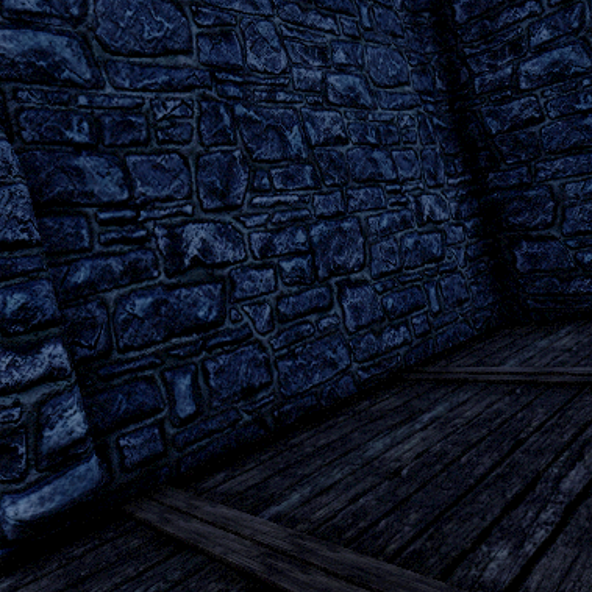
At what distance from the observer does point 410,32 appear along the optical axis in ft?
21.9

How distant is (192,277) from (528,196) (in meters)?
5.15

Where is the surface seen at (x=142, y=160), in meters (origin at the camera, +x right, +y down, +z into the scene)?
(-1.16, -1.03, 3.54)

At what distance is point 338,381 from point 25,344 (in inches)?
113

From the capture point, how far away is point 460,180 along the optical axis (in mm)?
7016

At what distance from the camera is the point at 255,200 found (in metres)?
4.31

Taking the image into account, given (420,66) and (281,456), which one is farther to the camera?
(420,66)

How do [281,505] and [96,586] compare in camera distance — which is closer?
[96,586]

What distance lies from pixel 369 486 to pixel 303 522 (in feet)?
1.59

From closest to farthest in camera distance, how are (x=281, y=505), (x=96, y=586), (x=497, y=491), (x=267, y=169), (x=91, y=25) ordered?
(x=96, y=586) < (x=497, y=491) < (x=281, y=505) < (x=91, y=25) < (x=267, y=169)

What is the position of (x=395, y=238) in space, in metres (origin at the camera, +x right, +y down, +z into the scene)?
(1.09, -0.69, 5.77)

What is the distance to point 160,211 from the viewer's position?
3.61 metres

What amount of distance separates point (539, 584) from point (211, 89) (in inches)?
149

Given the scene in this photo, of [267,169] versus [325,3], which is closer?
[267,169]

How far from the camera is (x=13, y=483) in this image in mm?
2595

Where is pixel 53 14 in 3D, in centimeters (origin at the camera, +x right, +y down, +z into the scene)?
(-172, -200, 312)

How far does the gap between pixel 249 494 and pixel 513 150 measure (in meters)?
5.89

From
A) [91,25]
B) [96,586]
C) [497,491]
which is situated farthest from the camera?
[91,25]

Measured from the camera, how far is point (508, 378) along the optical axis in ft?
15.0

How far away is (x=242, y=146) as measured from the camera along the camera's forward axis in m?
4.28

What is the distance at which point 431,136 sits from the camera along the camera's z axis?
6673 mm

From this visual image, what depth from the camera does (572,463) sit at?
116 inches

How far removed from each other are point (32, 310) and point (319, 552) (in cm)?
189
